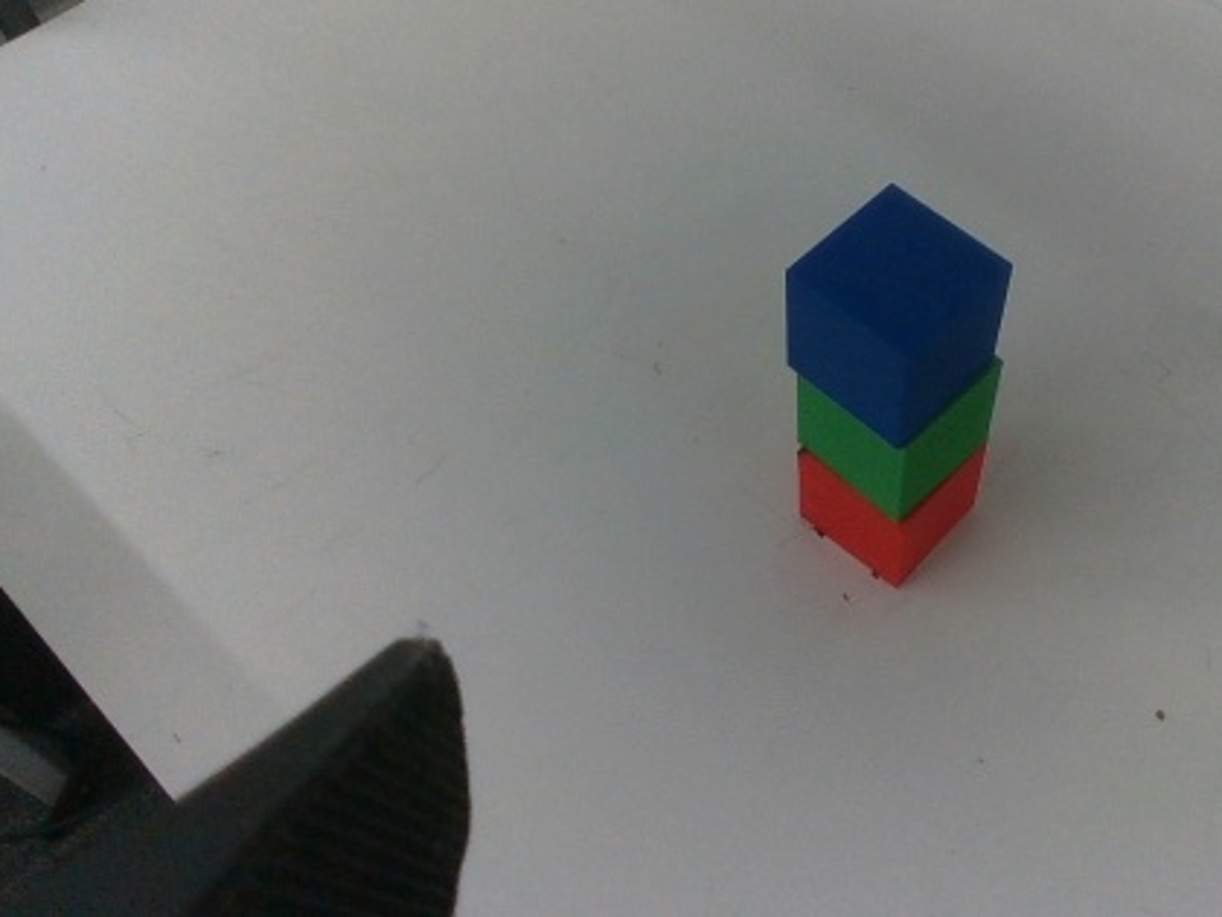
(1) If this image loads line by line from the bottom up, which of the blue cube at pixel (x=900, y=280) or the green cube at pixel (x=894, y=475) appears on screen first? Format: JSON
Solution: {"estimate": "the green cube"}
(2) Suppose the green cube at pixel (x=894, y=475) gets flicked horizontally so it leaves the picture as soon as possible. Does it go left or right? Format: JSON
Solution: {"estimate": "right"}
